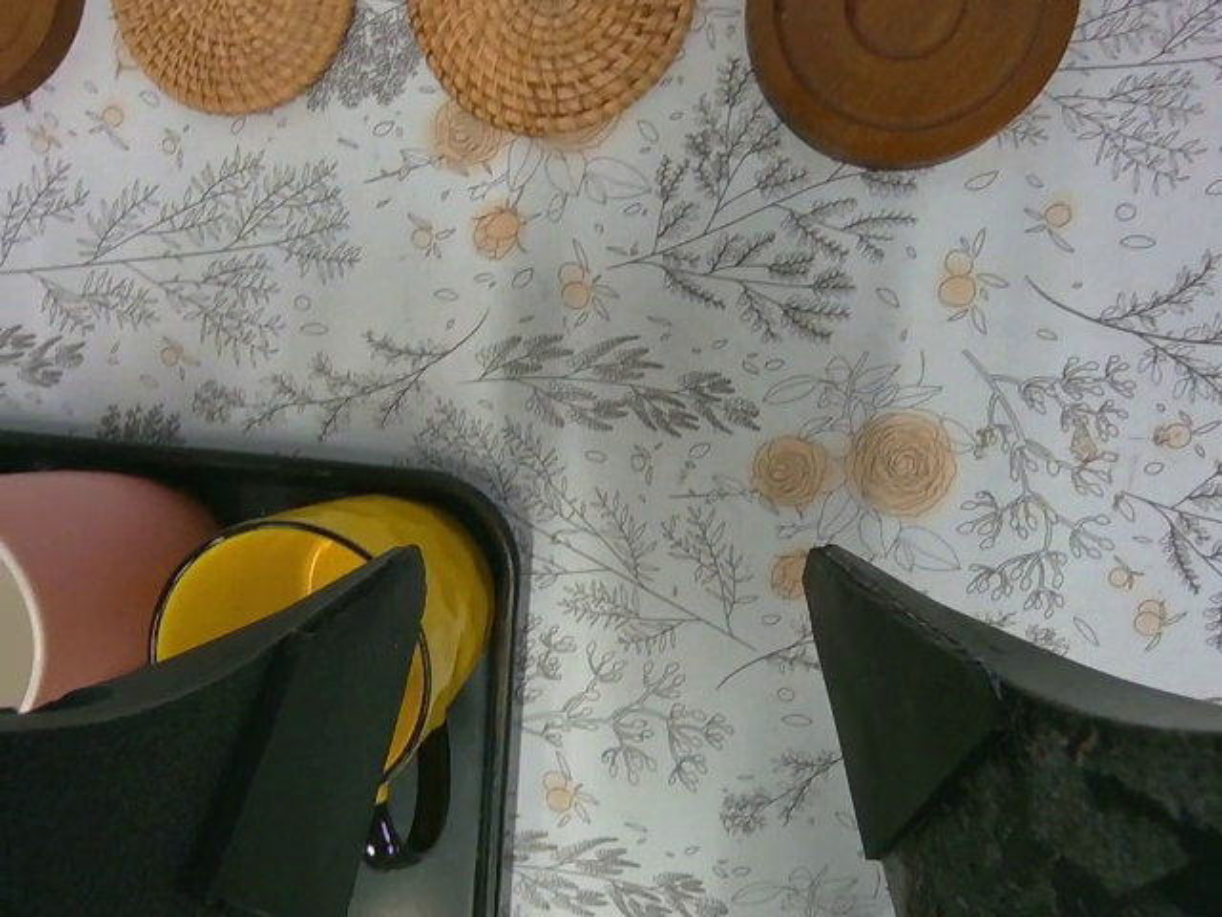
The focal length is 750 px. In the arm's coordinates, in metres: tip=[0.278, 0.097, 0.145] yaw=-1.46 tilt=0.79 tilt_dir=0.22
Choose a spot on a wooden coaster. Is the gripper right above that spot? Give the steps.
Wooden coaster: pixel (888, 85)
Spot straight below the gripper: (661, 485)
Error right in the picture ≈ 0.080 m
Error up in the picture ≈ 0.140 m
Picture right, in the arm's axes = (cos(yaw), sin(yaw)) = (cos(-1.46), sin(-1.46)) = (0.111, -0.994)
Picture up, in the arm's axes = (-sin(yaw), cos(yaw)) = (0.994, 0.111)
Move = error right × picture right + error up × picture up = 0.080 × (0.111, -0.994) + 0.140 × (0.994, 0.111) = (0.148, -0.064) m
New position = tip + move = (0.278, 0.097) + (0.148, -0.064) = (0.426, 0.033) m
Distance to move = √(0.148² + (-0.064)²) = 0.161 m
Lined up (within 0.02 m)? 0.161 ≥ 0.02, so no
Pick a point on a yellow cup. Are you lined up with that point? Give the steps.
Yellow cup: pixel (277, 558)
Spot straight below the gripper: (661, 485)
Error right in the picture ≈ -0.113 m
Error up in the picture ≈ -0.016 m
Picture right, in the arm's axes = (cos(yaw), sin(yaw)) = (cos(-1.46), sin(-1.46)) = (0.111, -0.994)
Picture up, in the arm's axes = (-sin(yaw), cos(yaw)) = (0.994, 0.111)
Move = error right × picture right + error up × picture up = -0.113 × (0.111, -0.994) + (-0.016) × (0.994, 0.111) = (-0.028, 0.111) m
New position = tip + move = (0.278, 0.097) + (-0.028, 0.111) = (0.250, 0.208) m
Distance to move = √((-0.028)² + 0.111²) = 0.114 m
Lined up (within 0.02 m)? 0.114 ≥ 0.02, so no
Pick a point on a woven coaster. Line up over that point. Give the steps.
Woven coaster: pixel (537, 67)
Spot straight below the gripper: (661, 485)
Error right in the picture ≈ -0.043 m
Error up in the picture ≈ 0.154 m
Picture right, in the arm's axes = (cos(yaw), sin(yaw)) = (cos(-1.46), sin(-1.46)) = (0.111, -0.994)
Picture up, in the arm's axes = (-sin(yaw), cos(yaw)) = (0.994, 0.111)
Move = error right × picture right + error up × picture up = -0.043 × (0.111, -0.994) + 0.154 × (0.994, 0.111) = (0.148, 0.060) m
New position = tip + move = (0.278, 0.097) + (0.148, 0.060) = (0.426, 0.157) m
Distance to move = √(0.148² + 0.060²) = 0.160 m
Already lined up (within 0.02 m)? 0.160 ≥ 0.02, so no
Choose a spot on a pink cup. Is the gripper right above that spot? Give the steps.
Pink cup: pixel (96, 543)
Spot straight below the gripper: (661, 485)
Error right in the picture ≈ -0.172 m
Error up in the picture ≈ -0.011 m
Picture right, in the arm's axes = (cos(yaw), sin(yaw)) = (cos(-1.46), sin(-1.46)) = (0.111, -0.994)
Picture up, in the arm's axes = (-sin(yaw), cos(yaw)) = (0.994, 0.111)
Move = error right × picture right + error up × picture up = -0.172 × (0.111, -0.994) + (-0.011) × (0.994, 0.111) = (-0.030, 0.170) m
New position = tip + move = (0.278, 0.097) + (-0.030, 0.170) = (0.248, 0.267) m
Distance to move = √((-0.030)² + 0.170²) = 0.173 m
Lined up (within 0.02 m)? 0.173 ≥ 0.02, so no
